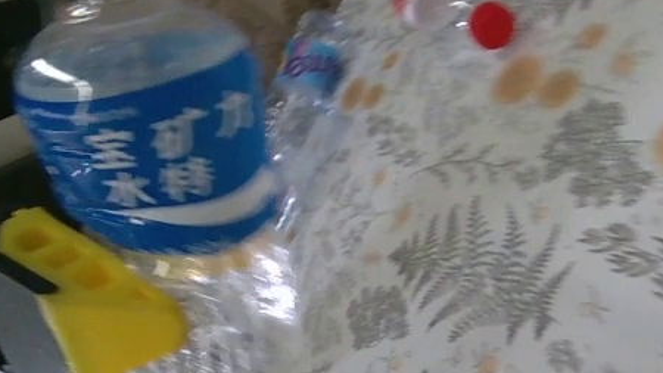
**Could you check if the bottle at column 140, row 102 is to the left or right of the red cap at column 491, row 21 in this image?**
Left

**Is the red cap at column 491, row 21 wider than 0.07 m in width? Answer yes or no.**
No

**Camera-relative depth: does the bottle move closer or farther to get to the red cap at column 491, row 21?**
Farther

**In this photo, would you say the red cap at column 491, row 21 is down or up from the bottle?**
Up

